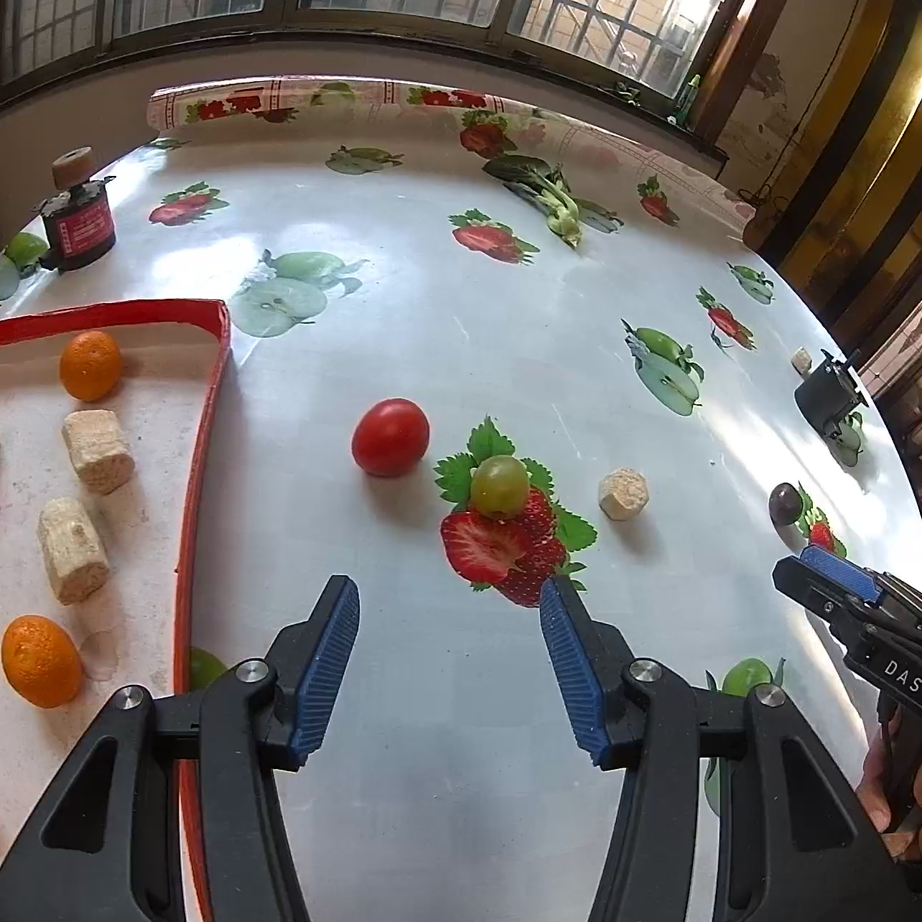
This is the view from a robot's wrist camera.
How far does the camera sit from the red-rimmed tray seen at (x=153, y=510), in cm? 15.8 centimeters
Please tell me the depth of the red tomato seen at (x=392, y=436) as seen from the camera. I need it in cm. 17.7 centimeters
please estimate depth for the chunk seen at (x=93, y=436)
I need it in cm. 13.9 centimeters
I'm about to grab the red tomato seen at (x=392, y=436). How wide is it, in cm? 3.5 centimeters
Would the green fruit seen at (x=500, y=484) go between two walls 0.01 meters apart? No
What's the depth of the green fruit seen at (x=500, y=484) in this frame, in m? 0.182 meters
